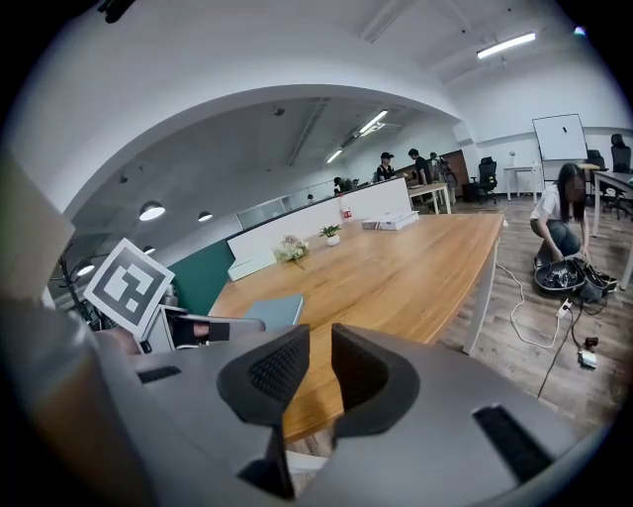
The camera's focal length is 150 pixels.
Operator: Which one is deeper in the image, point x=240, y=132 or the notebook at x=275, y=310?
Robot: point x=240, y=132
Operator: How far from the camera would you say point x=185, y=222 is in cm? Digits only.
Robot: 393
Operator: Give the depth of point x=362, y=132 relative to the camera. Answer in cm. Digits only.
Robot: 388
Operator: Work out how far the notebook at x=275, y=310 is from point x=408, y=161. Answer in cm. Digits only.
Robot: 558
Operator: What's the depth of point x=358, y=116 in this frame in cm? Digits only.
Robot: 347
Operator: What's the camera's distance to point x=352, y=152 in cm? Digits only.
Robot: 543
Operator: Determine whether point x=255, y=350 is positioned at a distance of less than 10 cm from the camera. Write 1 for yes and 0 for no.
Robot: 1
